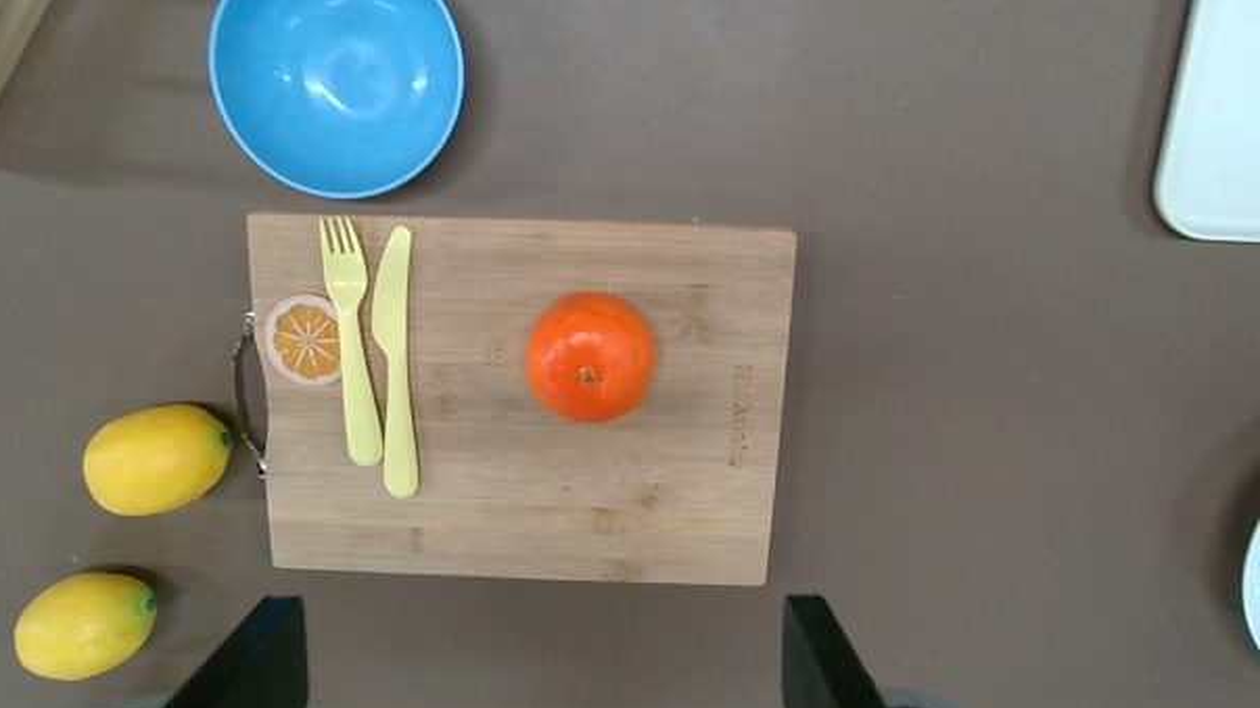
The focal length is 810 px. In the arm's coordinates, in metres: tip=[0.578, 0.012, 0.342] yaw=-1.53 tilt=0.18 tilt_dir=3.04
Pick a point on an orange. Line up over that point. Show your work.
Orange: pixel (594, 345)
Spot straight below the gripper: (594, 264)
Error right in the image ≈ 0.001 m
Error up in the image ≈ -0.033 m
Image right, in the arm's axes = (cos(yaw), sin(yaw)) = (cos(-1.53), sin(-1.53)) = (0.041, -0.999)
Image up, in the arm's axes = (-sin(yaw), cos(yaw)) = (0.999, 0.041)
Move = error right × image right + error up × image up = 0.001 × (0.041, -0.999) + (-0.033) × (0.999, 0.041) = (-0.033, -0.002) m
New position = tip + move = (0.578, 0.012) + (-0.033, -0.002) = (0.545, 0.010) m
Length of the move = √((-0.033)² + (-0.002)²) = 0.033 m
Already lined up (within 0.02 m)? 0.033 ≥ 0.02, so no
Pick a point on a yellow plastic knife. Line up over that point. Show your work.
Yellow plastic knife: pixel (393, 272)
Spot straight below the gripper: (594, 264)
Error right in the image ≈ -0.121 m
Error up in the image ≈ -0.002 m
Image right, in the arm's axes = (cos(yaw), sin(yaw)) = (cos(-1.53), sin(-1.53)) = (0.041, -0.999)
Image up, in the arm's axes = (-sin(yaw), cos(yaw)) = (0.999, 0.041)
Move = error right × image right + error up × image up = -0.121 × (0.041, -0.999) + (-0.002) × (0.999, 0.041) = (-0.007, 0.121) m
New position = tip + move = (0.578, 0.012) + (-0.007, 0.121) = (0.571, 0.133) m
Length of the move = √((-0.007)² + 0.121²) = 0.121 m
Already lined up (within 0.02 m)? 0.121 ≥ 0.02, so no
